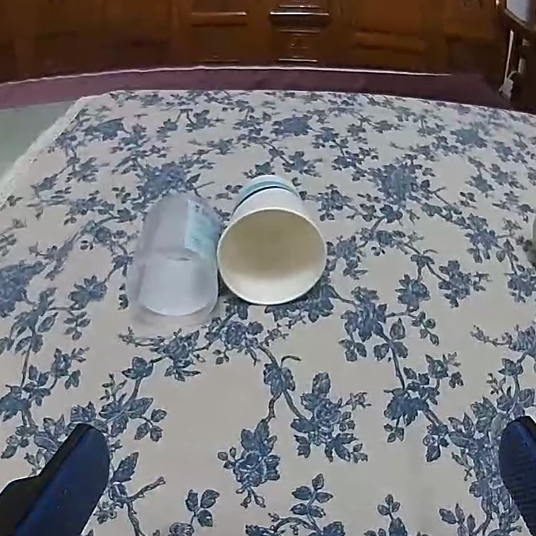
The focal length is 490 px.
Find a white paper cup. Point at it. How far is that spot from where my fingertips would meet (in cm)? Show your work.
Where the fingertips would meet: at (304, 415), depth ~ 13.1 cm
White paper cup: at (273, 252), depth ~ 31.4 cm
Forward = object depth - fingertip depth = 31.4 - 13.1 = 18.3 cm
Right of the fingertips ~ -2.0 cm
Down from the fingertips ~ -5.8 cm
Total distance = sqrt(forward**2 + right**2 + down**2) = sqrt(18.3**2 + (-2.0)**2 + (-5.8)**2) = 19.3 cm
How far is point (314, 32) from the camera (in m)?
1.209
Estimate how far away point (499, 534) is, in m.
0.208
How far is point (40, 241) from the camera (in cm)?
37.2
